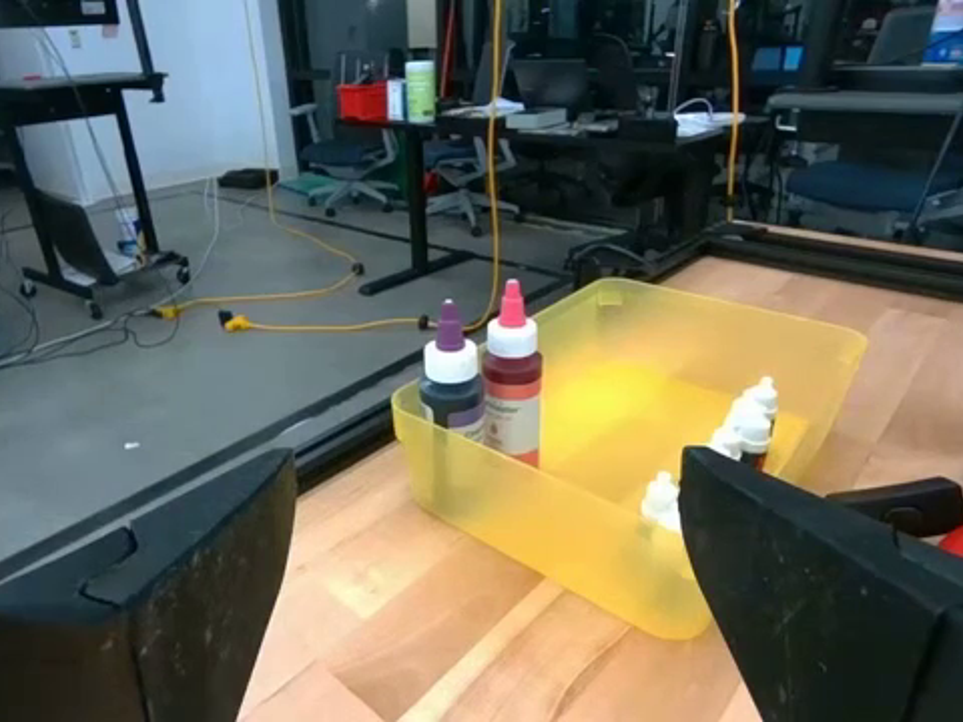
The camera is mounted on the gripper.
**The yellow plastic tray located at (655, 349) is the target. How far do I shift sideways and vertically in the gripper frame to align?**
16.2 centimeters right, 10.3 centimeters down

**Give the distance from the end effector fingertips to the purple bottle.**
roughly 22.6 centimeters

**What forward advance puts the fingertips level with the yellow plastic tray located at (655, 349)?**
roughly 38.1 centimeters

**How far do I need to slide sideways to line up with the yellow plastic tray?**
16.2 centimeters right

